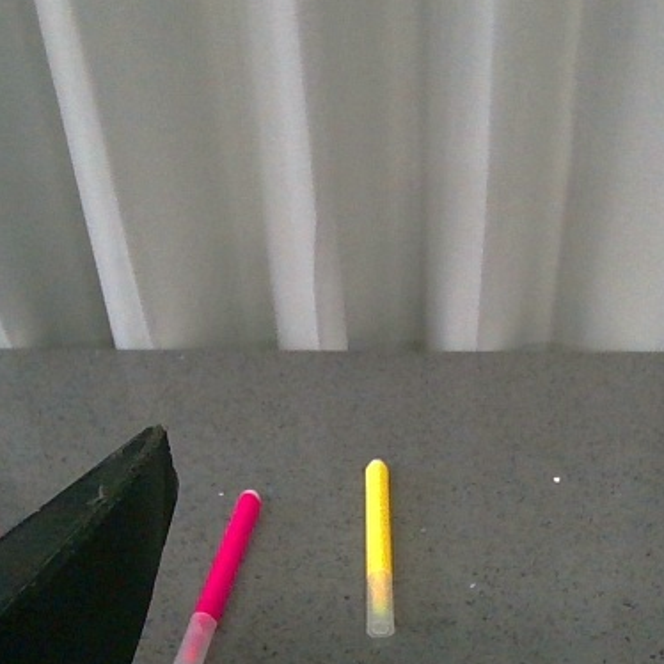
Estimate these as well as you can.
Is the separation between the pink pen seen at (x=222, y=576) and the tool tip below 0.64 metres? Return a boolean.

true

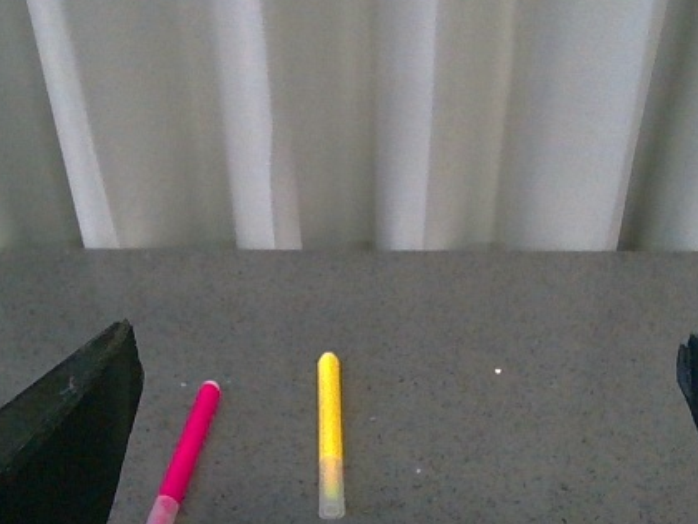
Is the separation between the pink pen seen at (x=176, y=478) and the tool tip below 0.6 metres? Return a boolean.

true

